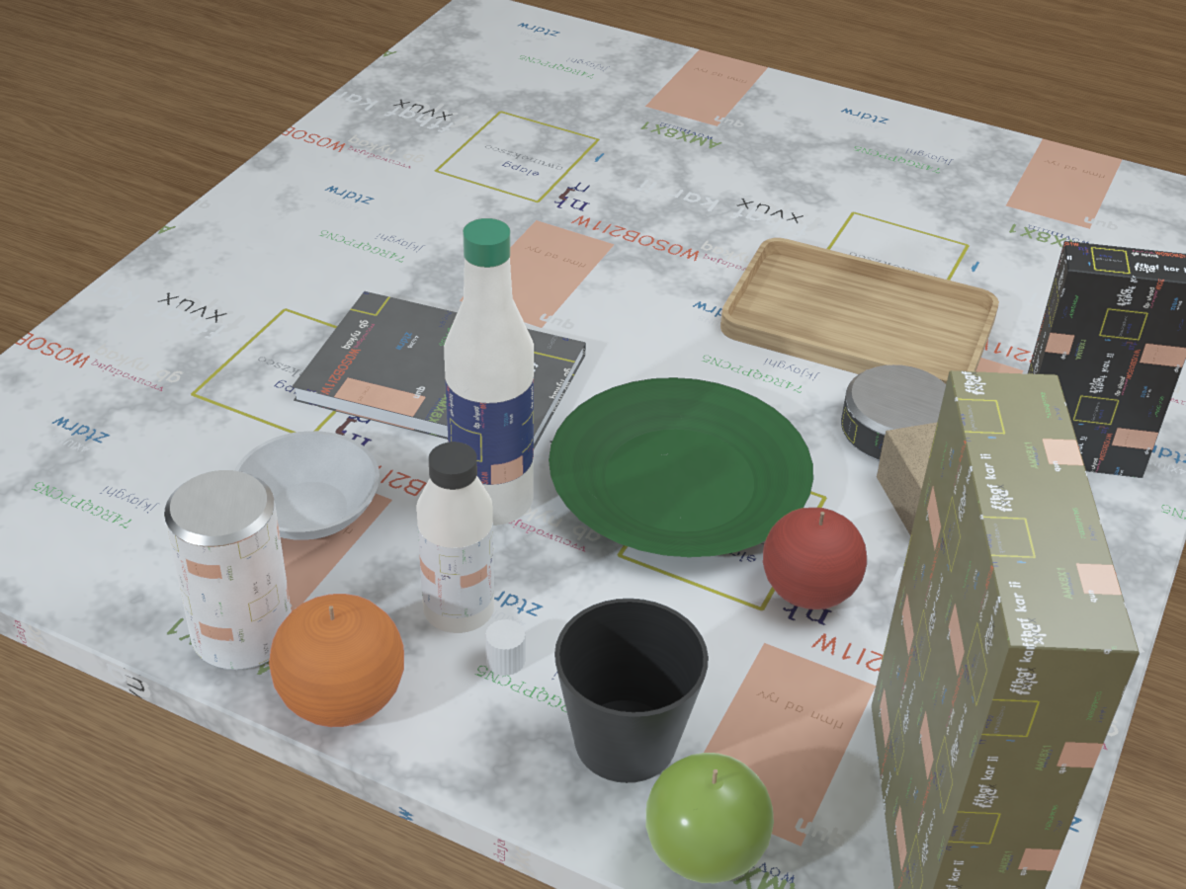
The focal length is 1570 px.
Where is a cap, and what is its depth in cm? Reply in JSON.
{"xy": [505, 647], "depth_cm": 99.9}
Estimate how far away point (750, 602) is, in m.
1.07
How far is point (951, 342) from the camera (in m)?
1.29
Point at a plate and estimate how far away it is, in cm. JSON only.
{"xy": [680, 466], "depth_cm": 116.3}
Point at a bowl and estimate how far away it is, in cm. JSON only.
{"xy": [314, 481], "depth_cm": 113.9}
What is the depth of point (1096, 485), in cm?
116.7
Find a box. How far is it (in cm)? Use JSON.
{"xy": [998, 644], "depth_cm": 69.6}
